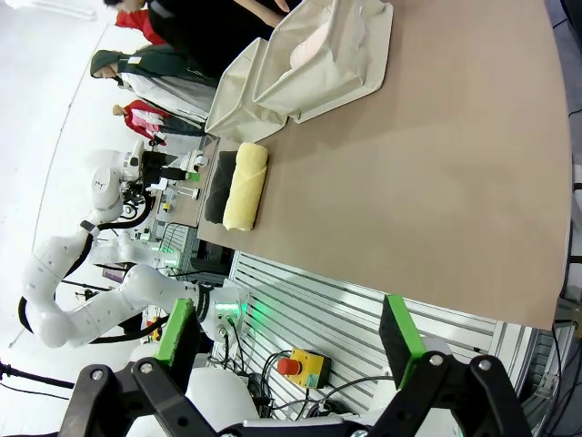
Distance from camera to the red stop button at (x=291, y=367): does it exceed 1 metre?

No

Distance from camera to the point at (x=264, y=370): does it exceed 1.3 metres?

No

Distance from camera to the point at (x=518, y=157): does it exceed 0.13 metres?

Yes

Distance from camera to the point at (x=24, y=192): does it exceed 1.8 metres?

Yes

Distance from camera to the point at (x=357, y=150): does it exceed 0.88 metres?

No

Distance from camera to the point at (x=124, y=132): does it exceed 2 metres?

Yes

